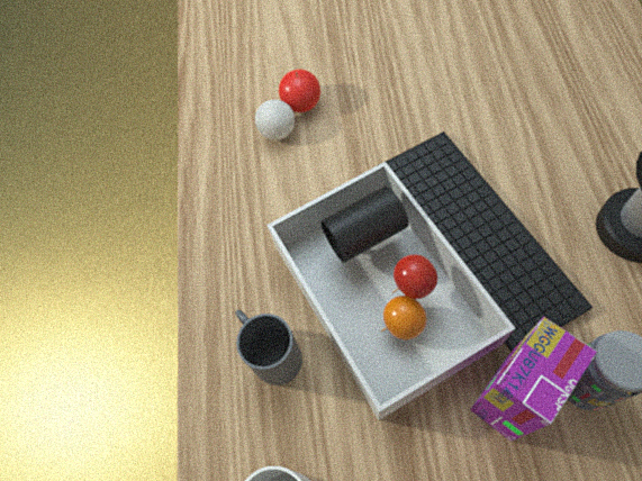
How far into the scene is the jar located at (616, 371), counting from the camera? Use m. 0.566
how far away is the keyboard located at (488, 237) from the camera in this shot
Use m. 0.775
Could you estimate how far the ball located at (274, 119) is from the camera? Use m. 0.858
